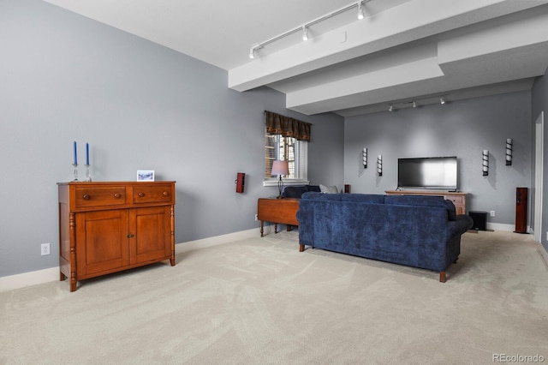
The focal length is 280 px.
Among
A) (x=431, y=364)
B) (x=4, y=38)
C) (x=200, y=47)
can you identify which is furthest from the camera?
(x=200, y=47)

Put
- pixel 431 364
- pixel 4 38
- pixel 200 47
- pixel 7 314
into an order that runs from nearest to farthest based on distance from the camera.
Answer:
pixel 431 364 < pixel 7 314 < pixel 4 38 < pixel 200 47

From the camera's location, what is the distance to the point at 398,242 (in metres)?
3.01

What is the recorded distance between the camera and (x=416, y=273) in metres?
2.96

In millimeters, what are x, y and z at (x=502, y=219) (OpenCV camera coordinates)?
(4448, 726, 5516)

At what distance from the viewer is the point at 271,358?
1557 mm

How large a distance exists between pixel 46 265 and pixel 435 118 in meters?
7.11

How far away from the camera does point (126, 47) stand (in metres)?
3.29

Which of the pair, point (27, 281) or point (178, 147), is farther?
point (178, 147)

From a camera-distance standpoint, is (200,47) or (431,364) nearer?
(431,364)

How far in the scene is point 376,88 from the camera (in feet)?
14.8

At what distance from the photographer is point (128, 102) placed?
130 inches

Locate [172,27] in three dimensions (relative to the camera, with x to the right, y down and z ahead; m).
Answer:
(-1.14, -1.74, 3.19)

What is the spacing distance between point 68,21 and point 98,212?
6.45ft

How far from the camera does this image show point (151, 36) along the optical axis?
3393 mm

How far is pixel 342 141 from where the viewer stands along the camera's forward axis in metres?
7.53

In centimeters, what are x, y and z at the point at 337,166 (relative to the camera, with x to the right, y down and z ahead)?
(165, -41, 733)

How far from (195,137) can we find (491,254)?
4.25 meters

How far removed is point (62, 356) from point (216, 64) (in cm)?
380

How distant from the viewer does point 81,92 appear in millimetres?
2953

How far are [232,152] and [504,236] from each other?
4906mm

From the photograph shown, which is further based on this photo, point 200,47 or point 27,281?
point 200,47

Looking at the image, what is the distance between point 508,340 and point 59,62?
4292mm
